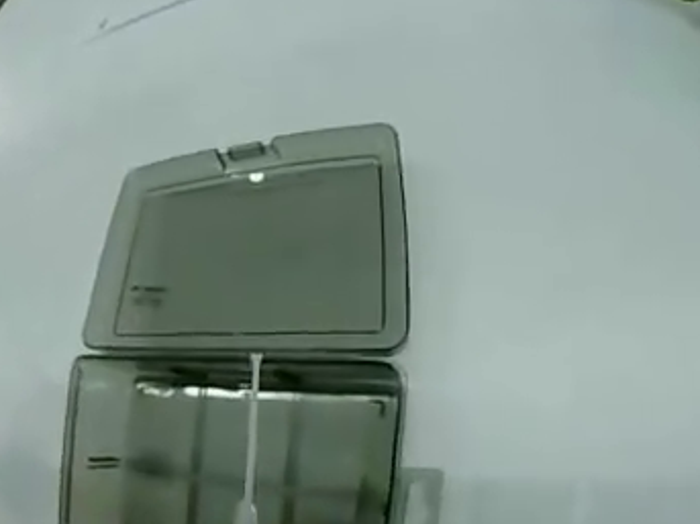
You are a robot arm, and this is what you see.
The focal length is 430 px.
Query: Depth difference? point x=405, y=121 vs. point x=282, y=512.
Result: Just about 7.3 cm.
Query: Depth difference? point x=211, y=206 vs. the box near x=84, y=459.
Result: Just about 5.4 cm.
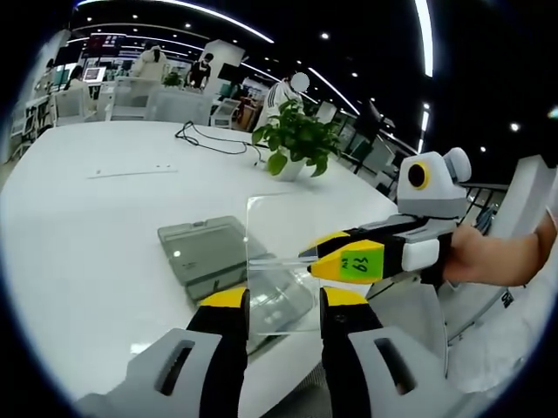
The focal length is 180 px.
Query: Depth difference? point x=332, y=110 vs. point x=221, y=73.
Result: Just about 227.9 cm.
Query: Depth difference? point x=180, y=326 vs. point x=356, y=353.
Result: Just about 13.0 cm.
